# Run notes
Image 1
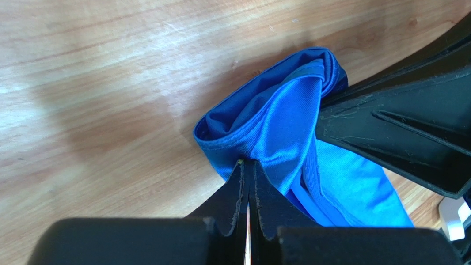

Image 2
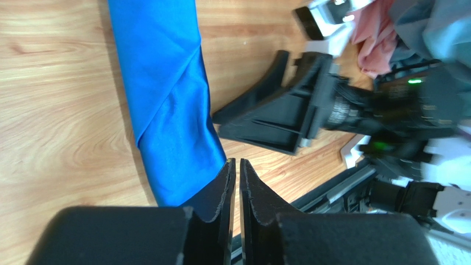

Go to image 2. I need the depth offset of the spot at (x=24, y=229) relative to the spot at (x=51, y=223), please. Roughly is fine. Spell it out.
one hundred sixty-three millimetres

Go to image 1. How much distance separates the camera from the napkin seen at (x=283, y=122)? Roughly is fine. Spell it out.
one hundred thirty-two millimetres

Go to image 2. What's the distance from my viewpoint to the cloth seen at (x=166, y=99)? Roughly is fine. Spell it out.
two hundred thirty-four millimetres

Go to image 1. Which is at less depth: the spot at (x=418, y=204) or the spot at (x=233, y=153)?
the spot at (x=233, y=153)

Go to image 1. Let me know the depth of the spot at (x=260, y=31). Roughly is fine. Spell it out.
one hundred forty-one millimetres

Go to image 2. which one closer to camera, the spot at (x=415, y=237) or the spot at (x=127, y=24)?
the spot at (x=415, y=237)

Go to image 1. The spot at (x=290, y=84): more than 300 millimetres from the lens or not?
no

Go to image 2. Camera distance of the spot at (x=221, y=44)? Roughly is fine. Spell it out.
two hundred eighty millimetres

